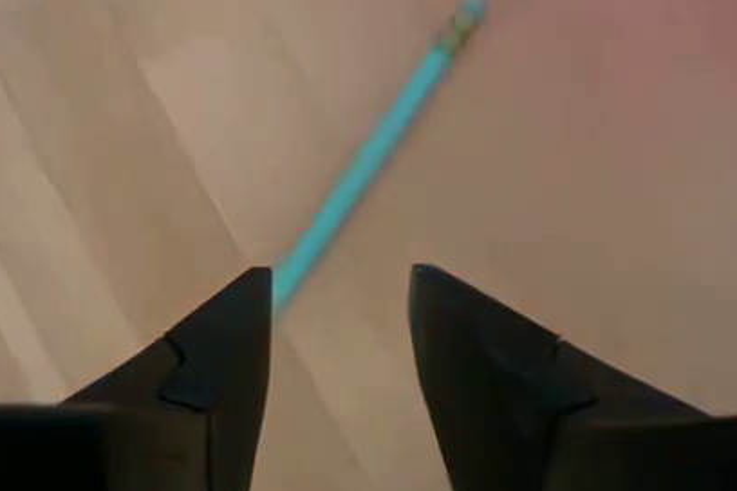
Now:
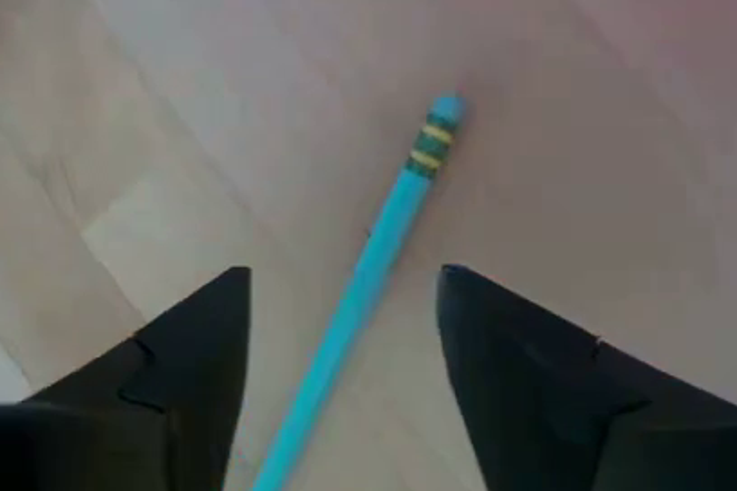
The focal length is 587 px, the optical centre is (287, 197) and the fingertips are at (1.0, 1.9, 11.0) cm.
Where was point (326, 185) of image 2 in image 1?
[364, 54]
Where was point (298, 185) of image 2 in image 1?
[342, 51]
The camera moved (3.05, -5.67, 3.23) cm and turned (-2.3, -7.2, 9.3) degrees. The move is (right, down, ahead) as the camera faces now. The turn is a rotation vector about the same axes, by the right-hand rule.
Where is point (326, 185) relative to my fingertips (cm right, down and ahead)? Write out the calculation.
Same point in image 1: (364, 54)
Lens distortion: small
With the camera's turn undone = (364, 54) rotated by (2.3, 7.2, -9.3) degrees = (414, 8)
Disparity in y = 8 - 185 = -177 px
Pixels from centre = 8 - 197 = -189 px
Depth = (focal length * move down - pixels from centre * move ahead) / disparity = (587 * (-5.67) - (-189) * 3.23) / (-177) = (-3328.29 - (-610.47)) / (-177) = -2717.82 / (-177) = 15.4 cm
Right of the camera = (x - centre x) * depth / focal length = (326 - 287) * 15.4 / 587 = 1.0 cm
Down from the camera = (y - centre y) * depth / focal length = (185 - 197) * 15.4 / 587 = -0.3 cm
From the fingertips = (right, down, depth) - fingertips = (1.0, -0.3, 15.4) - (1.0, 1.9, 11.0) = (0.0, -2.2, 4.4) cm
Between the fingers? no
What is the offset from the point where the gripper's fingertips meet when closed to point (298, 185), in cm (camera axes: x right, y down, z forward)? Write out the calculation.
Same point in image 1: (342, 51)
Lens distortion: small
With the camera's turn undone = (342, 51) rotated by (2.3, 7.2, -9.3) degrees = (391, 10)
Disparity in y = 10 - 185 = -175 px
Pixels from centre = 10 - 197 = -187 px
Depth = (focal length * move down - pixels from centre * move ahead) / disparity = (587 * (-5.67) - (-187) * 3.23) / (-175) = (-3328.29 - (-604.01)) / (-175) = -2724.28 / (-175) = 15.6 cm
Right of the camera = (x - centre x) * depth / focal length = (298 - 287) * 15.6 / 587 = 0.3 cm
Down from the camera = (y - centre y) * depth / focal length = (185 - 197) * 15.6 / 587 = -0.3 cm
From the fingertips = (right, down, depth) - fingertips = (0.3, -0.3, 15.6) - (1.0, 1.9, 11.0) = (-0.7, -2.2, 4.6) cm
Between the fingers? no
